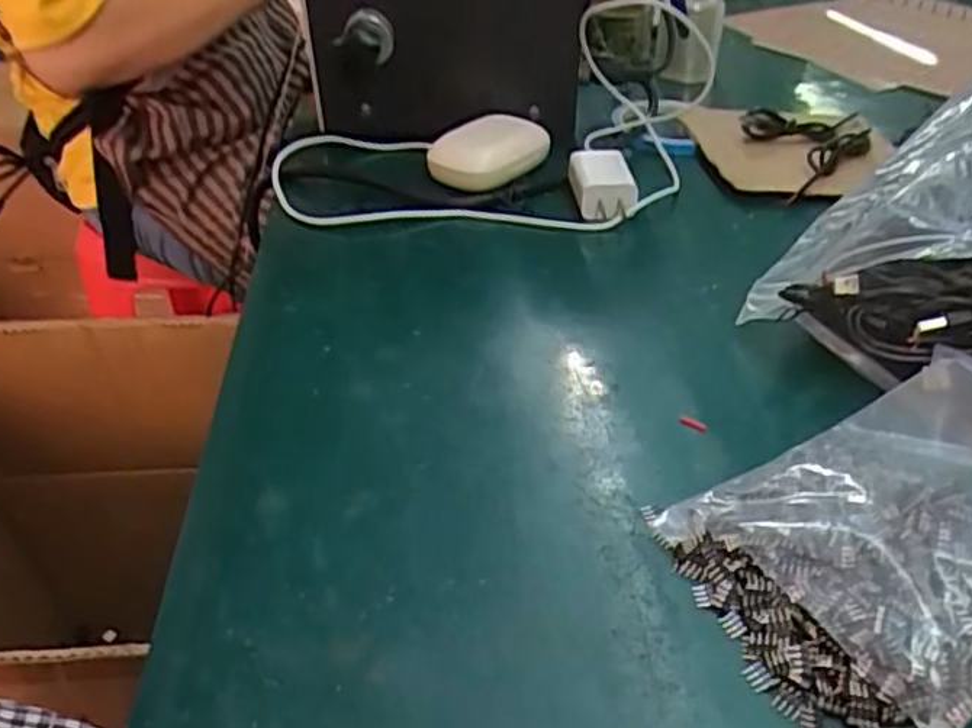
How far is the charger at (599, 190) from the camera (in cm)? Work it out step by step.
Endpoints: (602, 149), (602, 222)
True size ≈ 4.6 cm
Size in pixels = 222 - 149 = 73 px
Focal length ≈ 800 px
Depth = focal length · true size / size in pixels = 800 · 4.6 / 73 = 50.4 cm
